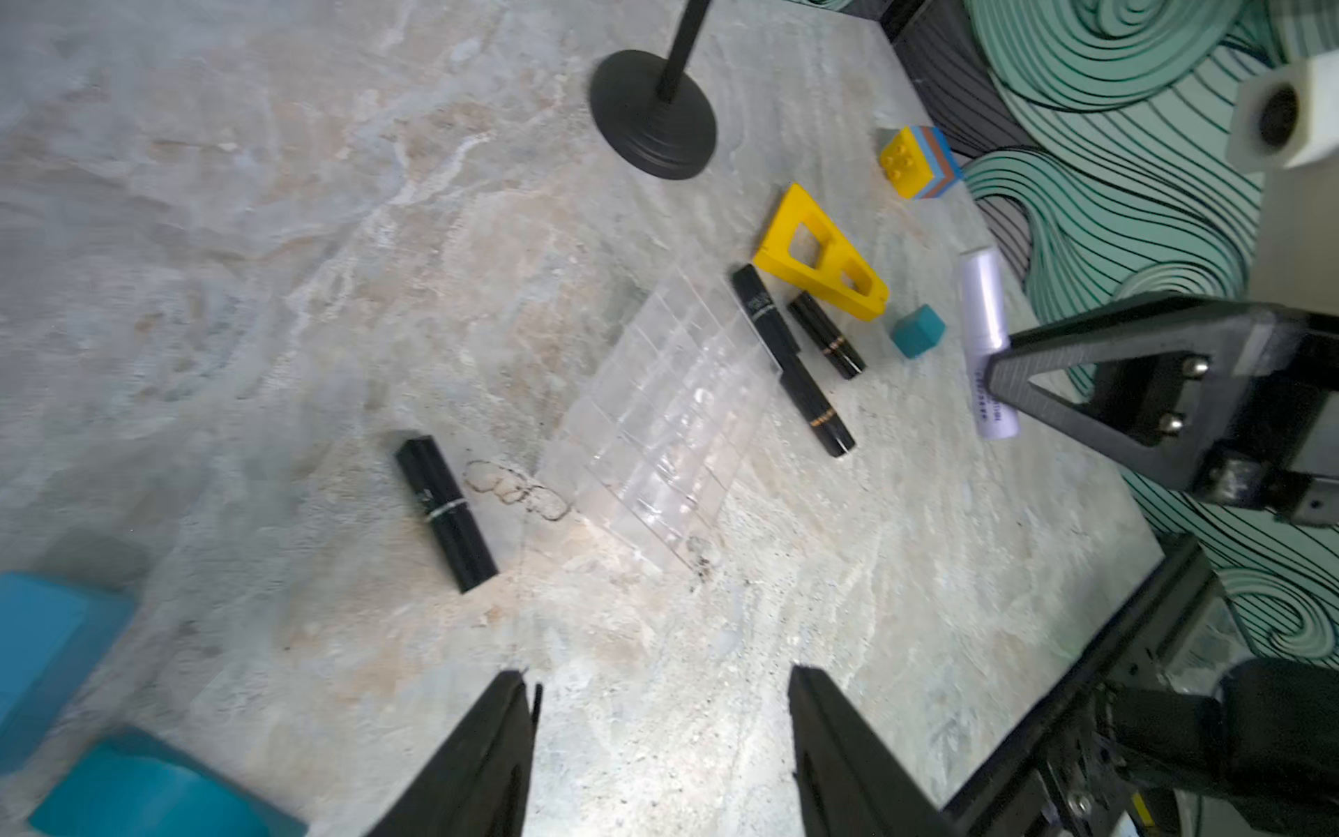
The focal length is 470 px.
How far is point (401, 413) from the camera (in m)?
0.251
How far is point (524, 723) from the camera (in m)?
0.087
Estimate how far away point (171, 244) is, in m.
0.233
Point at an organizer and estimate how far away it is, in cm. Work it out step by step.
Location: (667, 428)
Edge pixels: (603, 364), (743, 453)
Size in pixels = sqrt((743 - 603)^2 + (453 - 364)^2) = 166 px
Actual size ≈ 11.3 cm
Distance = focal length * actual size / size in pixels = 470 * 11.3 / 166 = 32.0 cm
